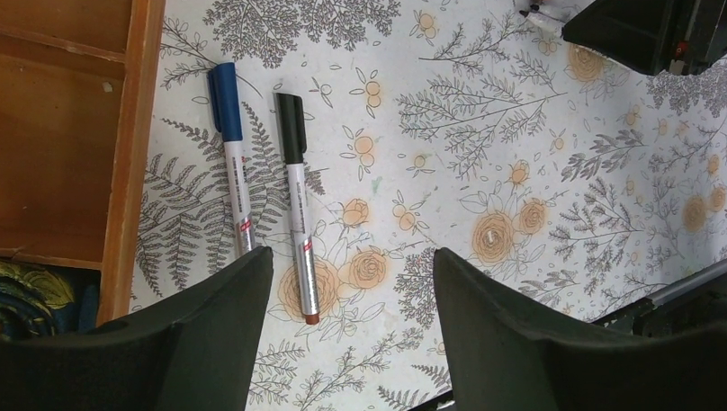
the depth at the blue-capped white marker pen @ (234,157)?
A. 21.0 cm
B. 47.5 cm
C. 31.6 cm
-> A
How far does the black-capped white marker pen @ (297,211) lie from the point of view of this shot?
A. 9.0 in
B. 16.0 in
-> A
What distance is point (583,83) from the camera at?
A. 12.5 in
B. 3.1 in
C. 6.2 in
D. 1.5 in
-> A
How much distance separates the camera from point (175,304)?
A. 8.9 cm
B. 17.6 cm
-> A
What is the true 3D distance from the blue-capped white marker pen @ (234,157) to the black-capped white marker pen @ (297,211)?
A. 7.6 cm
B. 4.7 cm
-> B
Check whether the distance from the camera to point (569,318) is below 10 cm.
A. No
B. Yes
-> B
